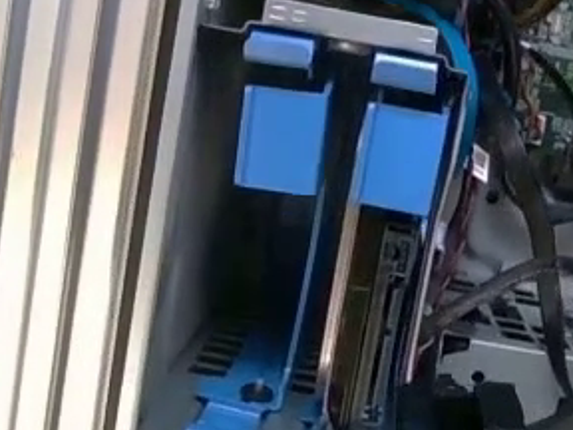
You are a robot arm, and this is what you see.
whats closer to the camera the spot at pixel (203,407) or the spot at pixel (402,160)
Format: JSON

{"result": "spot at pixel (402,160)"}

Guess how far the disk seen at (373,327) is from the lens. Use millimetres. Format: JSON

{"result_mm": 210}

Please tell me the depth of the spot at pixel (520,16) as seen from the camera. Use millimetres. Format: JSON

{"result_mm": 257}

